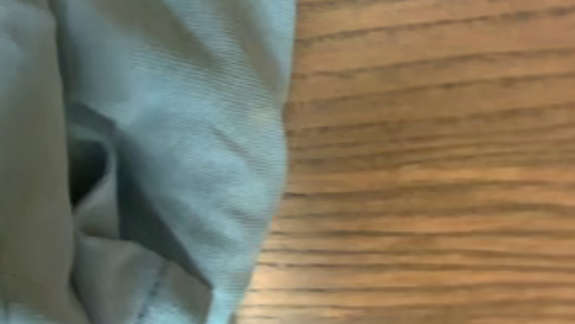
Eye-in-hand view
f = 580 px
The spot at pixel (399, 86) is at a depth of 6.6 inches.
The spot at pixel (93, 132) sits 5.2 inches from the camera.
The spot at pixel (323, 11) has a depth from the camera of 6.1 inches.
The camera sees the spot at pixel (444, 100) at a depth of 6.7 inches.
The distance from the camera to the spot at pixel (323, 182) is 7.0 inches.
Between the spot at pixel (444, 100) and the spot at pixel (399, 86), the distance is 0.6 inches.
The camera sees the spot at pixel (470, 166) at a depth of 7.1 inches.
